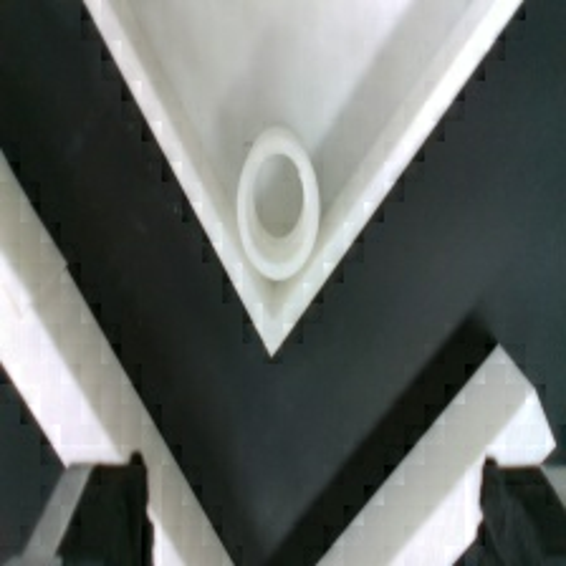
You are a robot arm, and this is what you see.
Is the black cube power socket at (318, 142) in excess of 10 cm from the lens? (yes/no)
I can't tell, because I don't see any black cube power socket.
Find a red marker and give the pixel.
I can't spot any red marker.
